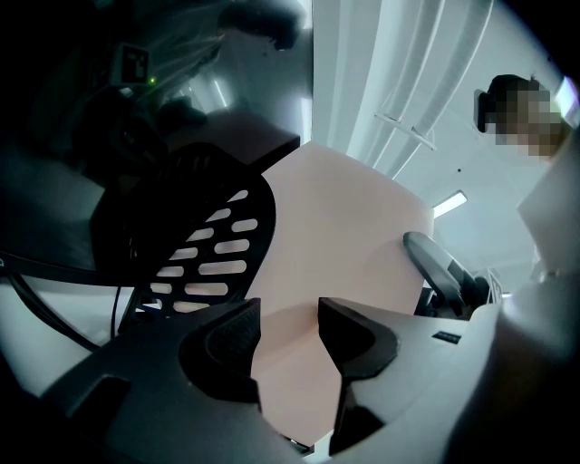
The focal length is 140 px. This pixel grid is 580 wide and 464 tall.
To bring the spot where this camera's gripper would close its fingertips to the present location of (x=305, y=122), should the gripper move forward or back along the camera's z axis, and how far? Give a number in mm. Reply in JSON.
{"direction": "forward", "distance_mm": 81}

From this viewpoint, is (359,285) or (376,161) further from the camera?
(376,161)

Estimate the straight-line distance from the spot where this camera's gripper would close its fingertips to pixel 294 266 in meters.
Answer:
0.024

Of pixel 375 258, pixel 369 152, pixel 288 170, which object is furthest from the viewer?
pixel 369 152

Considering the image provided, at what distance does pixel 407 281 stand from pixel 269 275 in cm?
13.4

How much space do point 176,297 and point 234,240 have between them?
3.13 inches

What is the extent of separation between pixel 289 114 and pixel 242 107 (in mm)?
77

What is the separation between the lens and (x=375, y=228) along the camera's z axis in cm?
12.6

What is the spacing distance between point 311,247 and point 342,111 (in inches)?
42.50

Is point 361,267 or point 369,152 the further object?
point 369,152

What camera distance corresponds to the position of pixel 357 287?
0.106 metres

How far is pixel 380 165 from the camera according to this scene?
0.951 metres

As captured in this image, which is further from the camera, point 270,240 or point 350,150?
point 350,150

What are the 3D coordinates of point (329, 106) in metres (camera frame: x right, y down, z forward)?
(0.219, -0.704, 0.594)

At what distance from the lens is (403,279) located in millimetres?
108

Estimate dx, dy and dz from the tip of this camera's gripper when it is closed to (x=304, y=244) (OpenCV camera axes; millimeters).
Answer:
(4, -42, 9)

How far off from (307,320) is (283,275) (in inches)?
1.66

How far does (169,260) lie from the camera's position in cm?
11.0

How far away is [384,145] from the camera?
2.497 ft

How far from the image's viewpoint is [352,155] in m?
1.036

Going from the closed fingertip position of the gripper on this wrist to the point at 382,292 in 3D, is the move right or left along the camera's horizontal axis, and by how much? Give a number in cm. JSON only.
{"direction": "right", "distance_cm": 7.6}

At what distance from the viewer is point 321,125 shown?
0.740 metres

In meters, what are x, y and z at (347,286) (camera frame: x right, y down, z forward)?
(0.048, 0.047, 0.107)

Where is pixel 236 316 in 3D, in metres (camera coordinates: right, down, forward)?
(-0.028, 0.044, 0.062)

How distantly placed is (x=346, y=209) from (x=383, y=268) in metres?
0.068

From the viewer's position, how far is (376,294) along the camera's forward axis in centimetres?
10.4

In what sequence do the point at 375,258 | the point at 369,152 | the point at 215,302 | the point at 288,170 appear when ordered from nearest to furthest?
the point at 215,302
the point at 375,258
the point at 288,170
the point at 369,152
